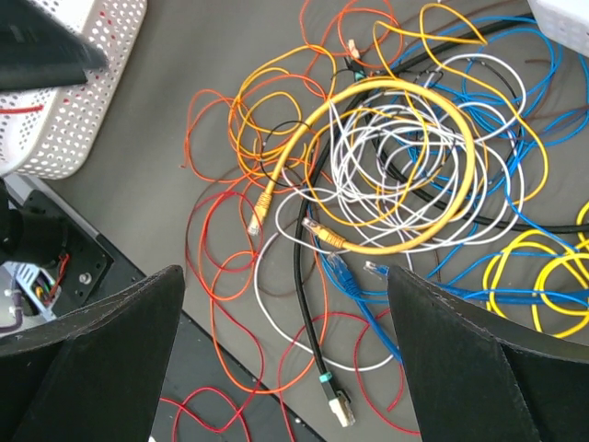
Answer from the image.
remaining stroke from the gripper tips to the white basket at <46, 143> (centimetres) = 27
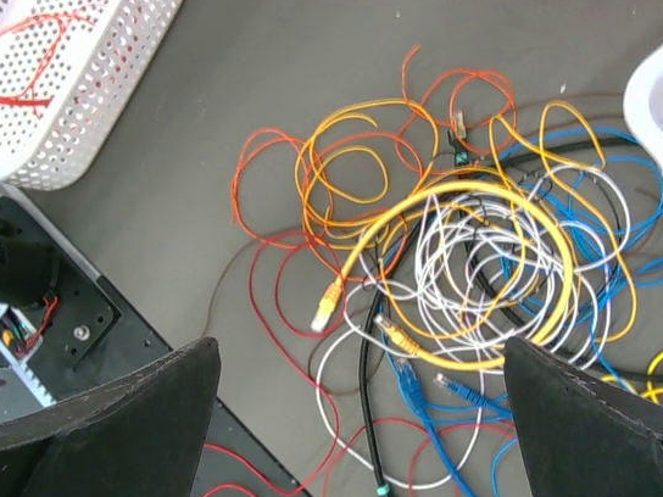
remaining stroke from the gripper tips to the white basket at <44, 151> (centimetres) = 28
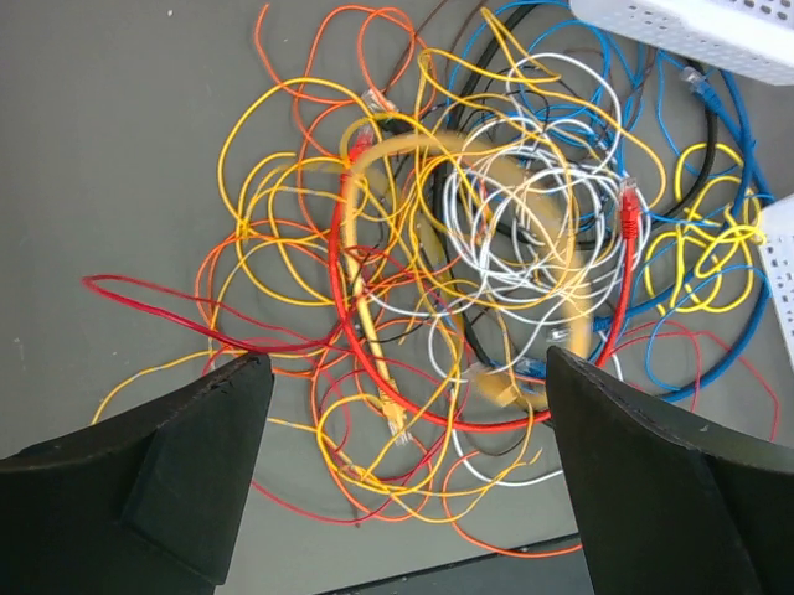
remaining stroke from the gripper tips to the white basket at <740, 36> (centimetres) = 20
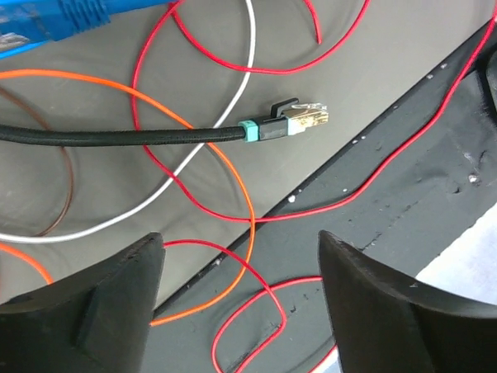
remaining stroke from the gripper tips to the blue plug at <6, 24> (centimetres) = 3
